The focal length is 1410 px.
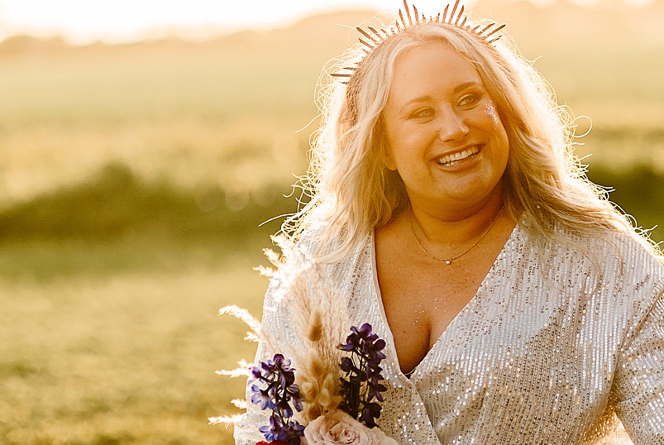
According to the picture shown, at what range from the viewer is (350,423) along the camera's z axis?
10.8 ft

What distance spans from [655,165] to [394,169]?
1738cm

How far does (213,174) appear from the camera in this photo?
924 inches

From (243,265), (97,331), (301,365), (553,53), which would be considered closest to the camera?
(301,365)

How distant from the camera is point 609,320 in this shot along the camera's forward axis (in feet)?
11.1

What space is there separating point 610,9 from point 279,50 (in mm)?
10843

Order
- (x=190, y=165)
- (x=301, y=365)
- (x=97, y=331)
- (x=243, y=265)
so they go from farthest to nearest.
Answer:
(x=190, y=165), (x=243, y=265), (x=97, y=331), (x=301, y=365)

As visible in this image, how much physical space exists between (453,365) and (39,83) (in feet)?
122

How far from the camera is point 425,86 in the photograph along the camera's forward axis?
358 cm

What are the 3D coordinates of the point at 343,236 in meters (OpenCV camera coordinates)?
(0.03, 0.04, 3.80)

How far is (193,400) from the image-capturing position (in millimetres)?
11591

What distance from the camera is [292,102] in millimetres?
31160

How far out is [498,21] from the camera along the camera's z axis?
3940 mm

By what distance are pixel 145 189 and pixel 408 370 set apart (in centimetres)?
1965

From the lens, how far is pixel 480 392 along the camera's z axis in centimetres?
337

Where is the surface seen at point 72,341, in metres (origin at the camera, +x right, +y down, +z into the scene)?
(-2.52, 1.17, 14.16)

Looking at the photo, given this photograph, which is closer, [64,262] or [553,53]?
[64,262]

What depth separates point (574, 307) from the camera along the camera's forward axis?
11.2 ft

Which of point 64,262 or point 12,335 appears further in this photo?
point 64,262

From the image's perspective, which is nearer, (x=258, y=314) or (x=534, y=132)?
(x=534, y=132)

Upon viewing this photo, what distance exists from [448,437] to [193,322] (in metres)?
11.6

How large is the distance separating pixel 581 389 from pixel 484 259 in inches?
17.4

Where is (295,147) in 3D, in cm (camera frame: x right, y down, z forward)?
(-63, -133, 2547)
